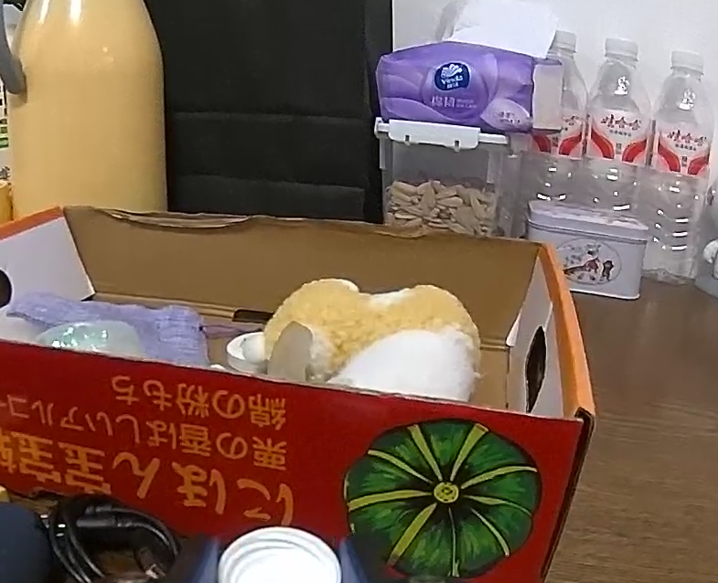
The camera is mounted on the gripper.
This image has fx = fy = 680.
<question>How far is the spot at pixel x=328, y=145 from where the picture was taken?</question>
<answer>Roughly 60 cm from the viewpoint.</answer>
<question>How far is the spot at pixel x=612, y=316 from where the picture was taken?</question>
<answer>Roughly 51 cm from the viewpoint.</answer>
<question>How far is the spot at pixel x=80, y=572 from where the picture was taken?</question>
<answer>Roughly 18 cm from the viewpoint.</answer>
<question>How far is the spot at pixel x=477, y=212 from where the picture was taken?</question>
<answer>Roughly 56 cm from the viewpoint.</answer>
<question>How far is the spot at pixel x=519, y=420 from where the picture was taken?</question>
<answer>Roughly 18 cm from the viewpoint.</answer>
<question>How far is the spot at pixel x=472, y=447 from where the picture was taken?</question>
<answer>Roughly 19 cm from the viewpoint.</answer>
